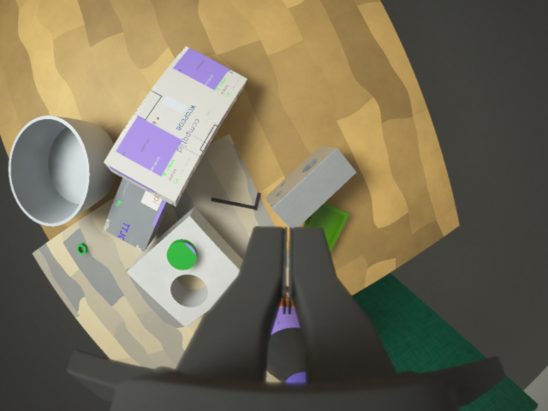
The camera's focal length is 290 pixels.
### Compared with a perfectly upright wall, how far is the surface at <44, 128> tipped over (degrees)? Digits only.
2

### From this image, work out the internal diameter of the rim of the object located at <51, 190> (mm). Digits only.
99

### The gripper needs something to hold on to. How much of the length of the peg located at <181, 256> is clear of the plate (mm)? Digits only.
9

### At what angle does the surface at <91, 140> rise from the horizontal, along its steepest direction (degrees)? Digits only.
89

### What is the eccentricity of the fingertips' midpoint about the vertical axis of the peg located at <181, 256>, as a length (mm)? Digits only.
109

